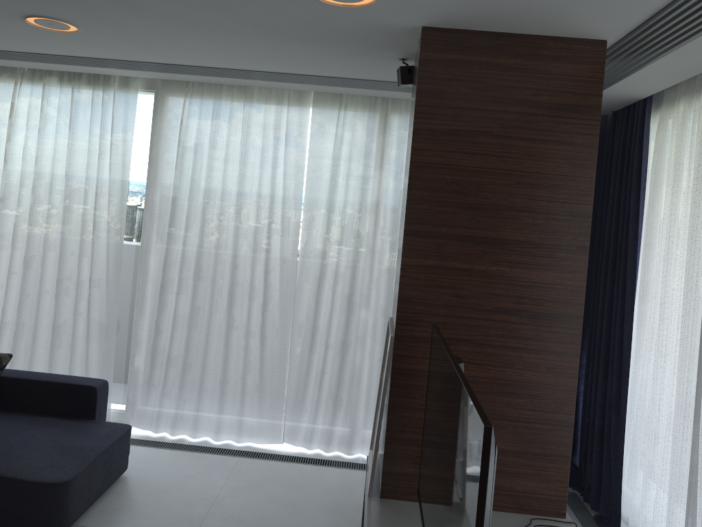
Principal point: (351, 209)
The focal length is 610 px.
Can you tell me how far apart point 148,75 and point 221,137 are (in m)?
0.65

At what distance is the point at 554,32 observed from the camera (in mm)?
2557

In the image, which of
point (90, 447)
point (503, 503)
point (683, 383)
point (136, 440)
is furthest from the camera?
point (136, 440)

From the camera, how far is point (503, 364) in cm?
259

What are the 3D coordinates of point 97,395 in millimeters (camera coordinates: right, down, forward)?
(-1584, 1163, 3786)

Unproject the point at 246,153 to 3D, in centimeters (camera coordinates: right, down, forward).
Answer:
(-75, -40, 432)

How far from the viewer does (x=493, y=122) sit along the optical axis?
8.56ft

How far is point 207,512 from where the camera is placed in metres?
3.35

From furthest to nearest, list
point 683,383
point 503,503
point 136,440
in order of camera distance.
point 136,440 → point 683,383 → point 503,503

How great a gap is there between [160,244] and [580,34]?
10.4ft

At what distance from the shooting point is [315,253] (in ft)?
14.3

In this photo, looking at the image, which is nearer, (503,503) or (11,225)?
(503,503)

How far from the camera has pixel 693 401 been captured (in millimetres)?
3007

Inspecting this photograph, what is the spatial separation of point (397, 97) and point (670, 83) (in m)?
1.71

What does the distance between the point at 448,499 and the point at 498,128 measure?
152 cm

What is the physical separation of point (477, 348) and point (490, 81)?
115 cm

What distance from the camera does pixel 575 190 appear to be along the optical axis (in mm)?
2590

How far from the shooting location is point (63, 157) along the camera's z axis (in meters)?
4.51

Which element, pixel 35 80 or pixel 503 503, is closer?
pixel 503 503

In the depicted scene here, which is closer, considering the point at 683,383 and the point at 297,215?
the point at 683,383

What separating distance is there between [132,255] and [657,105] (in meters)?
3.73

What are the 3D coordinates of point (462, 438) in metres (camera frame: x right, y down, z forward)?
(0.29, 0.59, 1.56)

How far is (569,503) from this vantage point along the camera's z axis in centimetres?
386
